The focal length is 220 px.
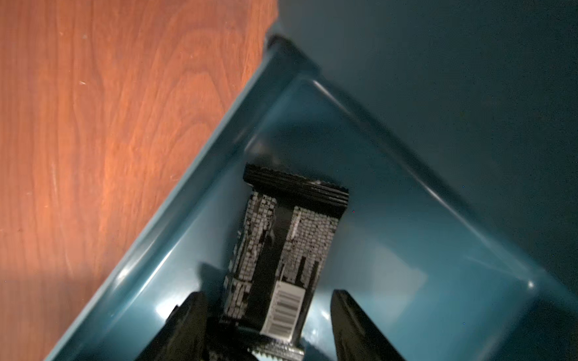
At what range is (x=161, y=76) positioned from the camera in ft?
0.377

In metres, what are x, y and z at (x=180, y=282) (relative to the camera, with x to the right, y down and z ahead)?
(-0.059, 0.052, 0.116)

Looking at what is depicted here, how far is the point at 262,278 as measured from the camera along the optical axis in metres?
0.106

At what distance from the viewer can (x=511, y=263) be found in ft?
0.461

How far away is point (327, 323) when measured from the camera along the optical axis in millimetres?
127

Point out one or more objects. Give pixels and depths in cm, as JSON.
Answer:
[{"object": "drawer", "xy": [391, 225], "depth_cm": 13.2}, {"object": "black cookie packet", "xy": [286, 245], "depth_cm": 10.8}]

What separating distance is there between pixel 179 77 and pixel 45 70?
0.221 feet

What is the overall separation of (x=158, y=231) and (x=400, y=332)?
0.145 meters

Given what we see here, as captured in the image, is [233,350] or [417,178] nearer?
[233,350]

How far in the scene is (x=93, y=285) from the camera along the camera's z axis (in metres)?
0.110

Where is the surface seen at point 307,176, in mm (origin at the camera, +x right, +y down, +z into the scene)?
(9, -2, 124)

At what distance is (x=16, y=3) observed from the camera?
10.2 cm

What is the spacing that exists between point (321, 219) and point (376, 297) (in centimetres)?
6.0

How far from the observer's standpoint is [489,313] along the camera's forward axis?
0.140 metres

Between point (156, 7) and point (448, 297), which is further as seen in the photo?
point (448, 297)

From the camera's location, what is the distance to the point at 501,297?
141 mm

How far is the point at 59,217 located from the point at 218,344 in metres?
0.102
